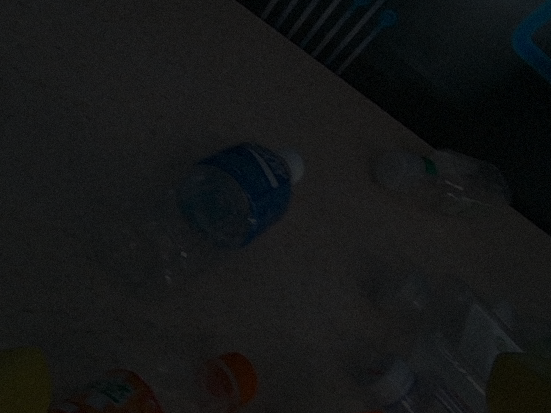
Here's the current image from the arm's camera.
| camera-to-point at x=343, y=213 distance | 41.1 centimetres |
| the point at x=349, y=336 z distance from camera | 34.0 centimetres |
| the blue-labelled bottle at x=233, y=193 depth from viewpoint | 26.0 centimetres |
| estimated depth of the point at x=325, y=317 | 33.7 centimetres |
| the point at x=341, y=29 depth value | 50.4 centimetres |
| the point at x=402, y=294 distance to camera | 33.9 centimetres |
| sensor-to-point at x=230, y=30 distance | 46.1 centimetres |
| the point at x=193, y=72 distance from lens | 39.2 centimetres |
